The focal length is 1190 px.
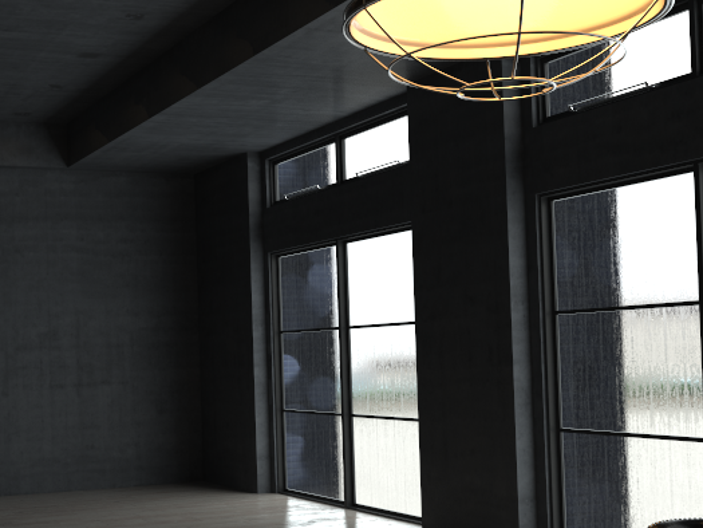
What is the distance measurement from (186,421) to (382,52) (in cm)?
1231

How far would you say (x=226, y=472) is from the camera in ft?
45.3

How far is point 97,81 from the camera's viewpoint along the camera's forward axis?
465 inches

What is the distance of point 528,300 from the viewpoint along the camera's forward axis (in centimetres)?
911

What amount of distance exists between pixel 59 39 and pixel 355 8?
27.9ft

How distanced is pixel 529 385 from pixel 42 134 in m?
7.20

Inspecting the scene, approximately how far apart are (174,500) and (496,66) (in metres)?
6.04

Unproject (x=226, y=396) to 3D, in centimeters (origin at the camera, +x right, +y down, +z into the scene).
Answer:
(-146, 155, 1382)

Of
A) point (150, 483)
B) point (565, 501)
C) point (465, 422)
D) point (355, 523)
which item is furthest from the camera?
point (150, 483)

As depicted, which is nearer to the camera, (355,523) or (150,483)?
(355,523)

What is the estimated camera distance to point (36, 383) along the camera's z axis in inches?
535

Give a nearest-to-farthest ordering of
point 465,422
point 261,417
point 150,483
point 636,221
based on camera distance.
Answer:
point 636,221 → point 465,422 → point 261,417 → point 150,483

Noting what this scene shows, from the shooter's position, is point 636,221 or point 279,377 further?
point 279,377

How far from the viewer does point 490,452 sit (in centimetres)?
923

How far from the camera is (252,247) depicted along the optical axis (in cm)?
1326

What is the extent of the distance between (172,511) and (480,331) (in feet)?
13.5

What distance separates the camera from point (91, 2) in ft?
30.3

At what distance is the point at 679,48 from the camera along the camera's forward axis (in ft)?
26.1

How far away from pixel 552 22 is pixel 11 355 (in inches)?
465

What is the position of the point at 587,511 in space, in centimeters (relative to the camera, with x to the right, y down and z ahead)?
(169, 178, 868)

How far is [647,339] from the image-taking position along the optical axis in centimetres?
817

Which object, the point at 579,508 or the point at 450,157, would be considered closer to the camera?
the point at 579,508

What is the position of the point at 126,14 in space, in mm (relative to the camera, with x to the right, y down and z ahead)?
(-1825, -2024, 9605)
